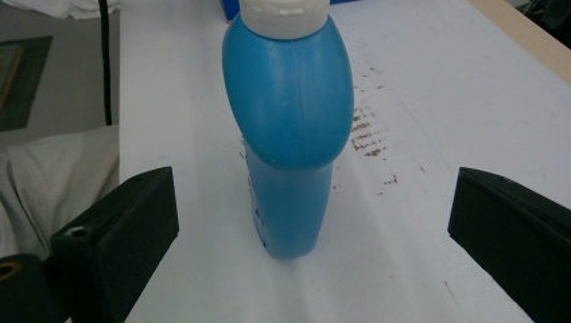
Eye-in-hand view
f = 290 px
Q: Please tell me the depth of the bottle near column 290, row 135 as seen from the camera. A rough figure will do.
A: Approx. 11 cm.
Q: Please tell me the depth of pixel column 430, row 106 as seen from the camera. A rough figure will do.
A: Approx. 32 cm.
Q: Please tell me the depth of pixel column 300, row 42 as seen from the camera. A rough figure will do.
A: Approx. 10 cm.
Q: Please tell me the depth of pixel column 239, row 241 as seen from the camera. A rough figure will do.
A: Approx. 24 cm.
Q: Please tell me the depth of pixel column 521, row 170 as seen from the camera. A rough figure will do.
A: Approx. 27 cm.
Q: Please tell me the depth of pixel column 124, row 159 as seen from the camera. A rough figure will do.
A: Approx. 28 cm.
